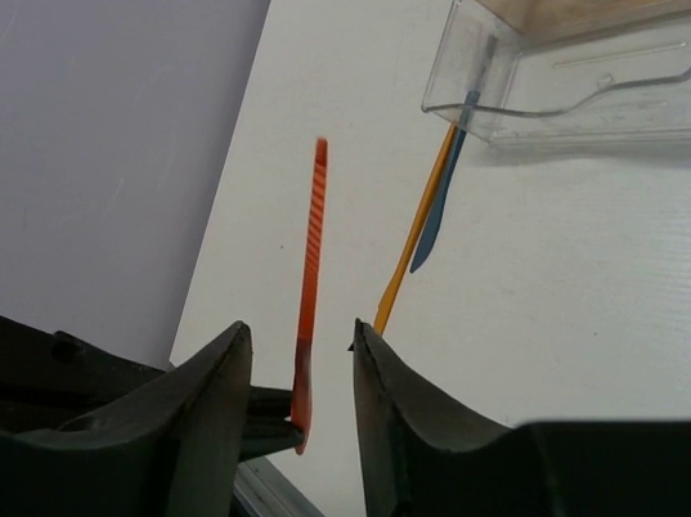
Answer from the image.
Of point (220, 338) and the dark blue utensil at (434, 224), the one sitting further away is the dark blue utensil at (434, 224).
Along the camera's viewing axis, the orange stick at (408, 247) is 40 cm out.
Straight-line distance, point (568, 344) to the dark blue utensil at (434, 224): 14 cm.
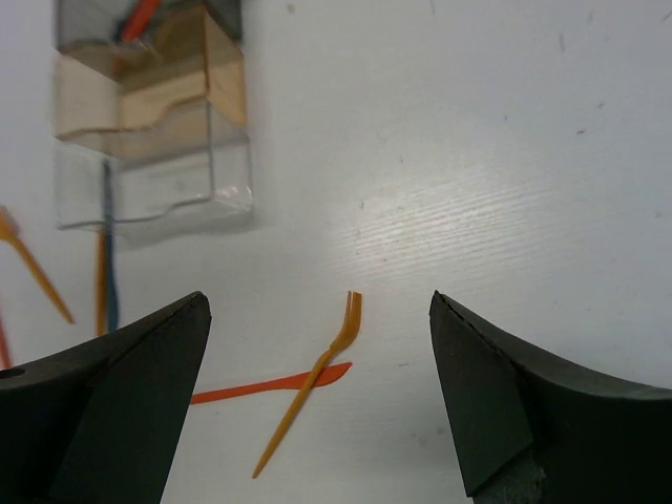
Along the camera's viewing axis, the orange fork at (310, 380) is 33 cm out.
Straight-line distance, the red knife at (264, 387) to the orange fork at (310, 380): 4 cm.
